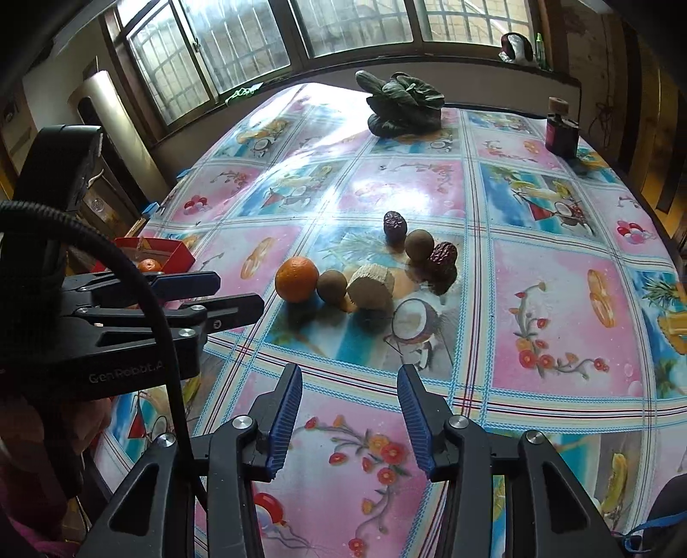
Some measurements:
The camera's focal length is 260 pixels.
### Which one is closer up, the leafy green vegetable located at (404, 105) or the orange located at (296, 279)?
orange

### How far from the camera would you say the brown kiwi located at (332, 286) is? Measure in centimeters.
17.6

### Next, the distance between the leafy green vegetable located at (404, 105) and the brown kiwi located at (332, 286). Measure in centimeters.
35.0

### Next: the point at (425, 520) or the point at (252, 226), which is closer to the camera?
point at (425, 520)

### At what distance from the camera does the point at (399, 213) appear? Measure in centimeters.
23.0

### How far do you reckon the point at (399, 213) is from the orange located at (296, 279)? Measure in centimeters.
11.9

